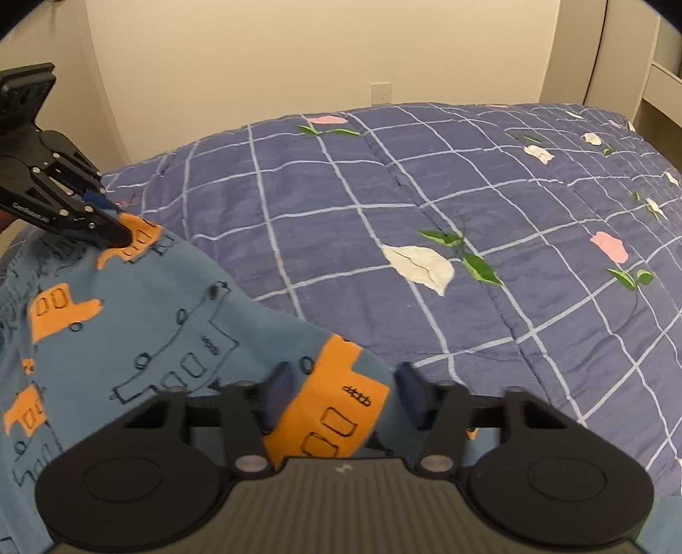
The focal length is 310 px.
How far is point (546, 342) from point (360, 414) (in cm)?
11.8

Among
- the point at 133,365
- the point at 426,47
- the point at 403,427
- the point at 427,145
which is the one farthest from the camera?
the point at 426,47

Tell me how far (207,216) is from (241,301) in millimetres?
95

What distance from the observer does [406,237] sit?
8.16 inches

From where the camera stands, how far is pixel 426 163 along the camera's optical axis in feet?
0.884

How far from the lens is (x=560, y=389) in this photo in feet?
0.463

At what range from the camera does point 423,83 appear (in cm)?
103.6

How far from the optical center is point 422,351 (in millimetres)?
157

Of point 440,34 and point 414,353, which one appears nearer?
point 414,353

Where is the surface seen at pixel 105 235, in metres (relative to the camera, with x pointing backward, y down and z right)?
(-0.191, -0.047, -0.185)

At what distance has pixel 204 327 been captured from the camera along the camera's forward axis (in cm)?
16.6

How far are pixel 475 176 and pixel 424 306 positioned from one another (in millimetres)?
163

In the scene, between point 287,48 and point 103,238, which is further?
point 287,48

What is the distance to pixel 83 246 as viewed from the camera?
19.3 cm

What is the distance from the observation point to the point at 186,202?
0.763 ft

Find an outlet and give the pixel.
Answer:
(380, 93)

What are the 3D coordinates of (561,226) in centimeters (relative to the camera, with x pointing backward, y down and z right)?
(-22.2, -6.1, 18.7)

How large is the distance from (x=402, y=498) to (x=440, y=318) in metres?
0.135
